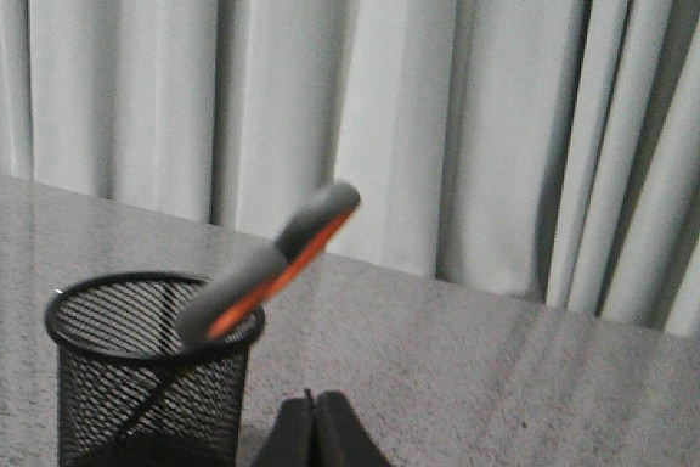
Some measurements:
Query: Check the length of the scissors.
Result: 73 millimetres.
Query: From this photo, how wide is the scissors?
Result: 15 millimetres.
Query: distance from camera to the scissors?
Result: 176 millimetres.
